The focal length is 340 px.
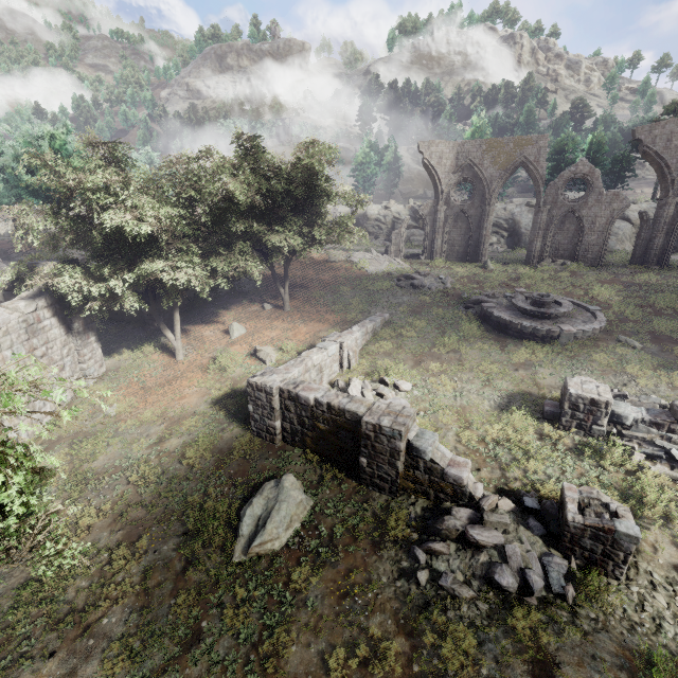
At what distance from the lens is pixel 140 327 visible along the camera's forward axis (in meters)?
21.2

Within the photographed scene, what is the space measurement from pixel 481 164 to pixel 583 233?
9636mm

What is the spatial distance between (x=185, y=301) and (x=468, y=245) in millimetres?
23795

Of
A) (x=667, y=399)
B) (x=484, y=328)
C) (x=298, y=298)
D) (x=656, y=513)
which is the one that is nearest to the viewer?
(x=656, y=513)

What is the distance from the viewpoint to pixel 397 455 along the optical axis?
9.77m

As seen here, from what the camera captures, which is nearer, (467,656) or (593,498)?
(467,656)

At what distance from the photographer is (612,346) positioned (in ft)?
54.0

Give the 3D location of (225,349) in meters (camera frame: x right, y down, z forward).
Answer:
(-6.29, 0.56, 18.73)

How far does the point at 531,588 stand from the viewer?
7457mm

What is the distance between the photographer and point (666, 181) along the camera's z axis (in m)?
23.8

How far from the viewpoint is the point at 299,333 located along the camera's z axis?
19922 millimetres

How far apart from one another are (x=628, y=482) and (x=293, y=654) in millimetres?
10276

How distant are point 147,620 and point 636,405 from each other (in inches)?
642

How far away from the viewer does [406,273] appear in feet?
86.0

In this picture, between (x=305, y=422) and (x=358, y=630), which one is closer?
(x=358, y=630)

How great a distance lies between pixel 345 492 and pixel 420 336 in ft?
34.1

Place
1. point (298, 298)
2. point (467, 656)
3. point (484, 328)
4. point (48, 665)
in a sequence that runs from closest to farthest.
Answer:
point (467, 656) → point (48, 665) → point (484, 328) → point (298, 298)

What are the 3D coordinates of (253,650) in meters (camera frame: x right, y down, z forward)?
(-1.84, 6.73, 7.31)

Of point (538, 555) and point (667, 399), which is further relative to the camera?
point (667, 399)

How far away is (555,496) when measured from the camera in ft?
32.5

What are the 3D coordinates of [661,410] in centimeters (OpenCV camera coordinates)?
(1076, 238, 1130)

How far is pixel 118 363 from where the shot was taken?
17.9m

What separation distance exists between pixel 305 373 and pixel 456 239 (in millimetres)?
22972
